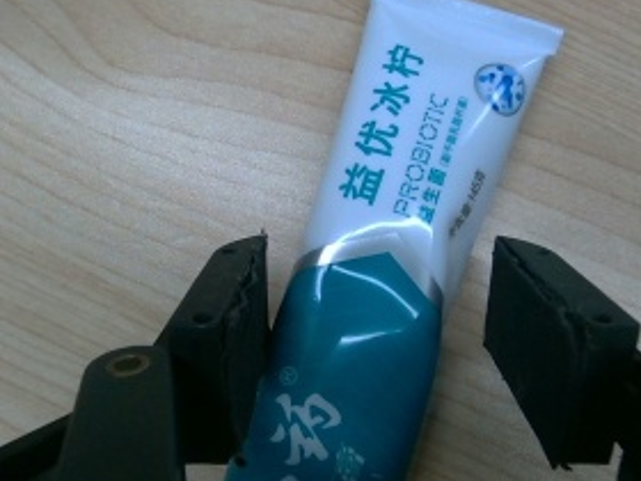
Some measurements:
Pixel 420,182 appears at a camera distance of 4.0 in.
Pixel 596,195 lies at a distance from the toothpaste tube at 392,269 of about 2.3 in.
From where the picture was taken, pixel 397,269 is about 3.9 in away.
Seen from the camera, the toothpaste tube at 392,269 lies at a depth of 3.9 in.
